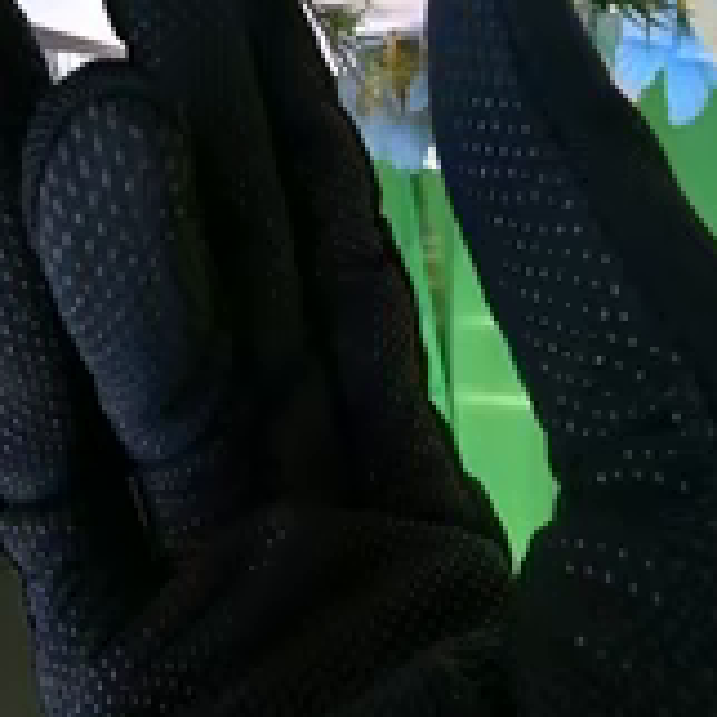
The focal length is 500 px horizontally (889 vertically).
What distance separates the point at (692, 82) from the camera? (in centimetres) A rough figure will do. Just the number.
Answer:
22
Which sits in front relative to the camera, the point at (11, 692) or the point at (710, 73)?
Answer:
point at (710, 73)
Distance of the blue flower located at (670, 64) from the lens? (in centimetres) A rough figure will do. Just the number.
Answer:
22
How far is the blue flower located at (670, 64) away from the point at (688, 91)? (in centimetres) A rough figure will do. Just the number.
Answer:
1
Tell me how far into the scene the point at (11, 674) sits, measured from the camera. (in centimetres) A rough figure will do. Just the number.
Answer:
50
Estimate how far from the lens the point at (688, 91) is. (in centimetres) A rough figure will do. Just the number.
Answer:
22
